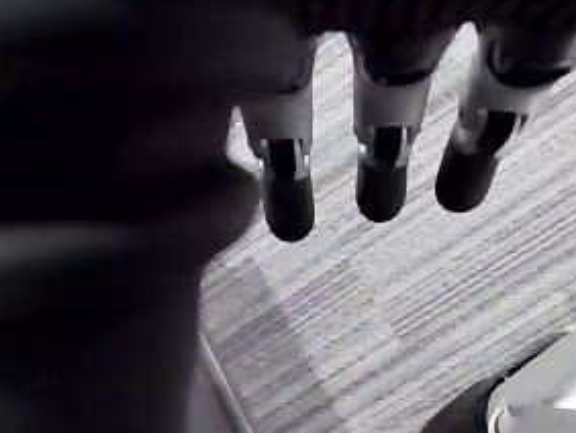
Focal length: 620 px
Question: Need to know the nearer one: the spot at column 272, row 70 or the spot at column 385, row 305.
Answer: The spot at column 272, row 70.

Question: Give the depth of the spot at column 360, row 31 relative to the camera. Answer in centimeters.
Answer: 9 centimetres.

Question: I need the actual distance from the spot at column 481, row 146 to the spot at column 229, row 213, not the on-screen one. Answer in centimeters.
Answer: 10 centimetres.

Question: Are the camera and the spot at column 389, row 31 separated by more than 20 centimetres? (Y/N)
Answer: N.

